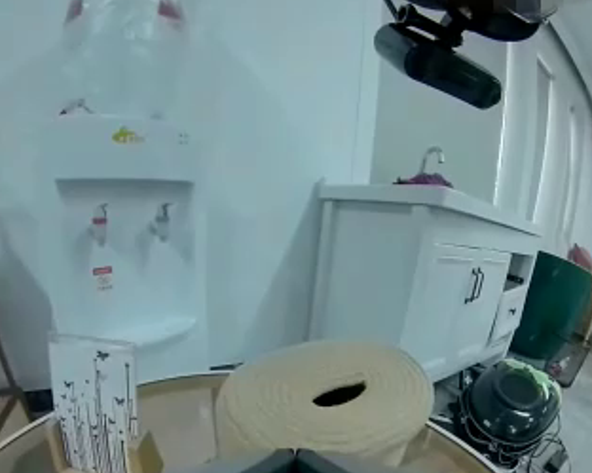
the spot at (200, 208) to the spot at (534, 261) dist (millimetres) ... 1444
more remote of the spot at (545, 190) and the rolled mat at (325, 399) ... spot at (545, 190)
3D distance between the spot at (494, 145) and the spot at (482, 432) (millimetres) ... 1911
